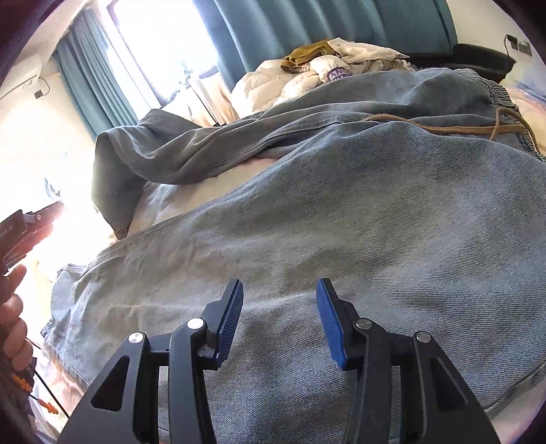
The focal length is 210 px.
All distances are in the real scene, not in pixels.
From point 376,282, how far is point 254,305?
0.081 metres

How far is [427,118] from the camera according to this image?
0.549ft

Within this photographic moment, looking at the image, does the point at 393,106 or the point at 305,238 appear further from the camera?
the point at 393,106

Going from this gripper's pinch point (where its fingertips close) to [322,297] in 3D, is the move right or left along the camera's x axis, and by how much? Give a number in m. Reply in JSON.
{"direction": "right", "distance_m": 0.022}

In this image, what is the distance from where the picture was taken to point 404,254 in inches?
4.62

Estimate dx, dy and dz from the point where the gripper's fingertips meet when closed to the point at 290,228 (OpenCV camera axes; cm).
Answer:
(0.9, -3.7, 3.1)

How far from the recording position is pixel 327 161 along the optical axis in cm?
15.9

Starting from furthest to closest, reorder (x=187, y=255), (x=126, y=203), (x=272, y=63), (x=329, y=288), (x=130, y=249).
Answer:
1. (x=272, y=63)
2. (x=126, y=203)
3. (x=130, y=249)
4. (x=187, y=255)
5. (x=329, y=288)

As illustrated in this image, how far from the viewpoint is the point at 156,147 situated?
29.5 cm

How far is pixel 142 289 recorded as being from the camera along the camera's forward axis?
0.193 meters

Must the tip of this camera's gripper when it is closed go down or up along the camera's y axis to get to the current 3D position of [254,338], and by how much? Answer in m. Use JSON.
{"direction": "down", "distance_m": 0.031}

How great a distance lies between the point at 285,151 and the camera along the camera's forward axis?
0.814ft

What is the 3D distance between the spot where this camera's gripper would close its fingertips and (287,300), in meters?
0.011

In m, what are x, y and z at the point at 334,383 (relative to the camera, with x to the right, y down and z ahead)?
(0.029, 0.079, 0.083)

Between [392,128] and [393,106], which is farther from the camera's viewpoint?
[393,106]

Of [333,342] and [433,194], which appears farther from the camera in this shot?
[433,194]

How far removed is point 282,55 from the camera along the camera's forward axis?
0.946m

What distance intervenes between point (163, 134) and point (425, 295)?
0.420 m

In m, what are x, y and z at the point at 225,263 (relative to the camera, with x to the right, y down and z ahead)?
(-0.043, 0.028, 0.167)

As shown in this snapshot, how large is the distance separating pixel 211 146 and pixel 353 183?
23.2 centimetres

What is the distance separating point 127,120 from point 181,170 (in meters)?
1.575

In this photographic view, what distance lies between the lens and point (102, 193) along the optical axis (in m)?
0.258

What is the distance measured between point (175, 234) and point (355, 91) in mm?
332

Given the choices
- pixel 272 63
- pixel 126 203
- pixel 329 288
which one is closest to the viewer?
pixel 329 288

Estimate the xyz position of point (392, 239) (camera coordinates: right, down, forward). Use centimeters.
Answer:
(7.8, 0.7, 12.6)

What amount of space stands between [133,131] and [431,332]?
421mm

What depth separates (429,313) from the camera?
8.6 centimetres
